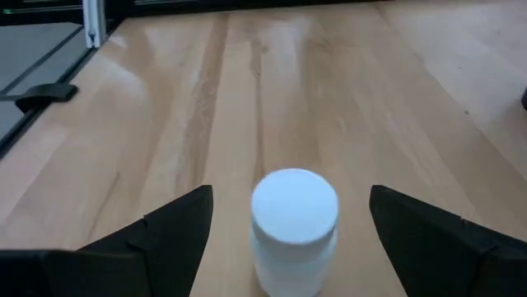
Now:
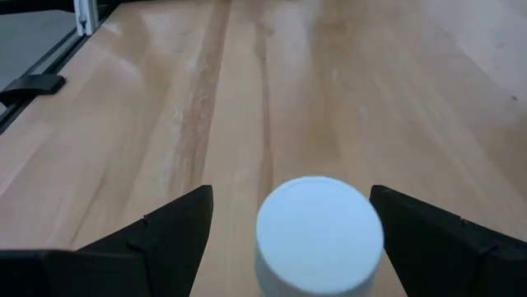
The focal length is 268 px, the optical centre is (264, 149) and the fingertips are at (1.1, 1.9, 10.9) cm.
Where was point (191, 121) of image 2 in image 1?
[193, 128]
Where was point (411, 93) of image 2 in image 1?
[384, 108]
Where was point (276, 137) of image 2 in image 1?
[268, 143]
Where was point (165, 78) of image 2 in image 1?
[170, 89]
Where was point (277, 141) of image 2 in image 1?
[269, 147]
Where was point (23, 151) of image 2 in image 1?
[42, 152]
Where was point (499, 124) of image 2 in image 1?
[454, 135]
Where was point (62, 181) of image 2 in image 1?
[79, 180]
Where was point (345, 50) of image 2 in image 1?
[330, 69]
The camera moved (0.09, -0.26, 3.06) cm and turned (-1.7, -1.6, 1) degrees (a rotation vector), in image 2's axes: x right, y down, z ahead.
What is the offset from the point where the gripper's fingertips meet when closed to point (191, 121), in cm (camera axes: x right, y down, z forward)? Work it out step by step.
Match in image 1: (193, 128)
Lens distortion: small
Without the rotation = (193, 128) rotated by (1.7, 1.6, -1) degrees = (200, 121)
Parallax in x = 200 - 191 = 9 px, too small to triangulate
Estimated depth ≈ 21.4 cm
Right of the camera = (x - centre x) · depth / focal length = (191 - 264) · 21.4 / 268 = -5.8 cm
Down from the camera = (y - centre y) · depth / focal length = (121 - 149) · 21.4 / 268 = -2.2 cm
Offset = (right, down, depth) - fingertips = (-5.8, -2.2, 21.4) - (1.1, 1.9, 10.9) = (-6.9, -4.1, 10.5) cm
Would the fingertips close on that exact spot? no
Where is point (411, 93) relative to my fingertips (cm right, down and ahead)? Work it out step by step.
Match in image 1: (384, 108)
Lens distortion: small
Without the rotation = (384, 108) rotated by (1.7, 1.6, -1) degrees = (393, 97)
Parallax in x = 393 - 411 = -18 px
Pixels from centre = 393 - 264 = 129 px
Depth = (focal length · move right - pixels from centre · move ahead) / parallax = (268 · 0.09 - 129 · 3.06) / (-18) = (24.12 - 394.74) / (-18) = -370.62 / (-18) = 20.6 cm
Right of the camera = (x - centre x) · depth / focal length = (411 - 264) · 20.6 / 268 = 11.3 cm
Down from the camera = (y - centre y) · depth / focal length = (93 - 149) · 20.6 / 268 = -4.3 cm
Offset = (right, down, depth) - fingertips = (11.3, -4.3, 20.6) - (1.1, 1.9, 10.9) = (10.2, -6.2, 9.7) cm
Would the fingertips close on that exact spot? no
